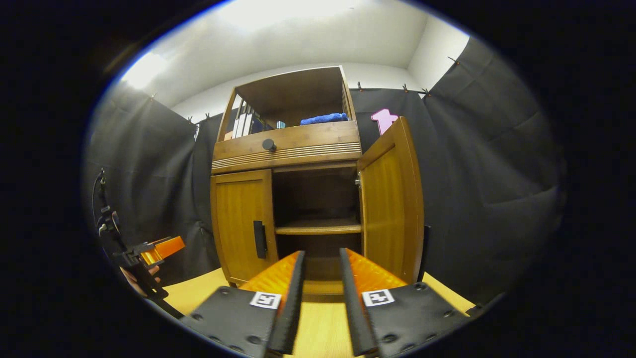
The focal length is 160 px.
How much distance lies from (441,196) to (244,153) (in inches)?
44.85

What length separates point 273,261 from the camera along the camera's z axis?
1.528 ft

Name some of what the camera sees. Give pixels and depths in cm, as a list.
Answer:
- shelf [318,229]: 50.7 cm

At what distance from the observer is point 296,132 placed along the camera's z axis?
0.52 metres

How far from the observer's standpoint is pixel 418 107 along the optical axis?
934 millimetres

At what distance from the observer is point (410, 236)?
18.6 centimetres

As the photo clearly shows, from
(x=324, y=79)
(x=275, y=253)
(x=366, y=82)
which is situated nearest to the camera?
(x=275, y=253)

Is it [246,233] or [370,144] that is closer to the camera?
[246,233]

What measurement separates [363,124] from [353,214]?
65.7 cm

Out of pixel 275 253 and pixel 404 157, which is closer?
pixel 404 157

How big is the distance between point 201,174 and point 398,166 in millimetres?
1384

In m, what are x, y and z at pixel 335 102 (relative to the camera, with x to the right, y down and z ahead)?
(0.109, -0.595, 0.910)

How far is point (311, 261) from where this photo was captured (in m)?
0.79

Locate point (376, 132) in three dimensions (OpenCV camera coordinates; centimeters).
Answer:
(37.9, -37.8, 94.5)

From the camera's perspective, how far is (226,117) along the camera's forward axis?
0.63 meters

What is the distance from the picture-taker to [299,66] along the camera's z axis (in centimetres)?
180.3

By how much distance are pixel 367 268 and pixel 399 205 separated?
163mm

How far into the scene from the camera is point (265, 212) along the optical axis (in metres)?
0.49
